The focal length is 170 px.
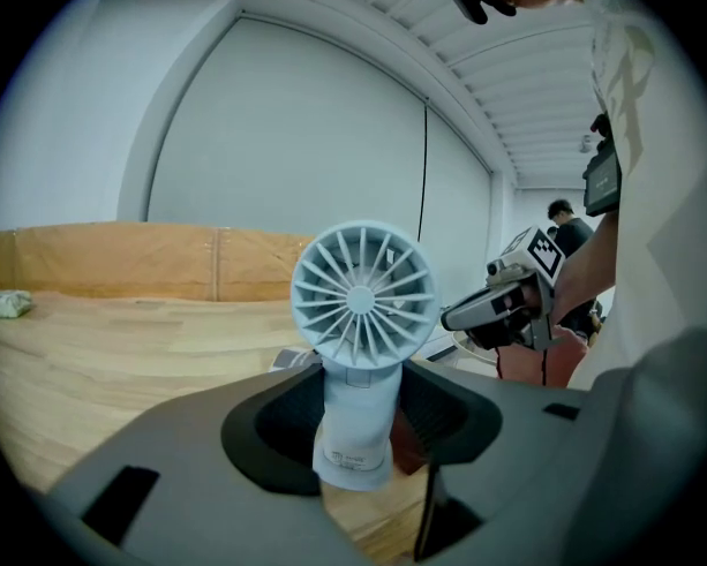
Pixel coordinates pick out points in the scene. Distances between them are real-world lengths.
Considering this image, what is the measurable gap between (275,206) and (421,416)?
3.097 feet

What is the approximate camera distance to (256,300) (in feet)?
2.124

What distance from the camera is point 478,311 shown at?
0.587 ft

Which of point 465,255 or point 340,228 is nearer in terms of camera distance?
point 340,228

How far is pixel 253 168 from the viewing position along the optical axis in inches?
27.19

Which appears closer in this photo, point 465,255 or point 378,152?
point 378,152

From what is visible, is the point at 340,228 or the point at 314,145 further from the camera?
the point at 314,145

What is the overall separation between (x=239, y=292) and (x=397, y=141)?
1434mm

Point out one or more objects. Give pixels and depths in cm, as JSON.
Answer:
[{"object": "fan", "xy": [362, 293], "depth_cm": 7.3}]

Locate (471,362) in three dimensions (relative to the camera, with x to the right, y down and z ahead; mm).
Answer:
(858, 592, 1070)

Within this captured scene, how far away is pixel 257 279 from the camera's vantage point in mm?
642

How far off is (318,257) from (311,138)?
108.8 cm

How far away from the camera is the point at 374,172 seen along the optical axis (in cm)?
103.1

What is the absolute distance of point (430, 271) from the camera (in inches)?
2.67

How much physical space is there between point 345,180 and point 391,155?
473 millimetres

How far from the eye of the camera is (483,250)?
214.3cm

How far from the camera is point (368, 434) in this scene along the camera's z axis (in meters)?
0.089

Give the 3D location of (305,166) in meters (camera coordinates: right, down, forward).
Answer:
(-0.264, -0.625, 0.813)
